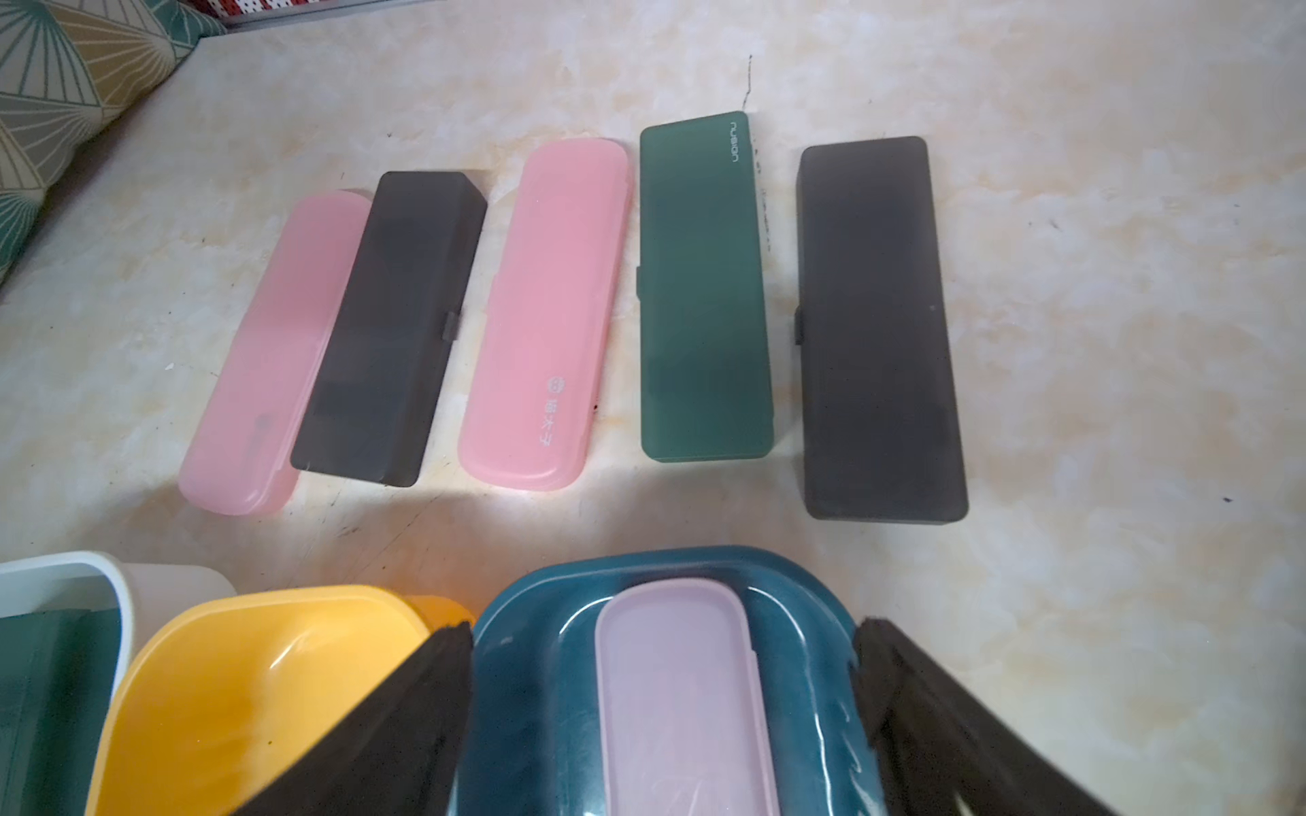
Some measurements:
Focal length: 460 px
Q1. Hit the pink case seen at <277, 355> from its right side, as seen in the image: would it move toward the picture's middle?
A1. no

Q2. The pink case seen at <277, 355> never gets reached by a sideways scan starting at the image centre if the scan goes which way, right or left?
A2. right

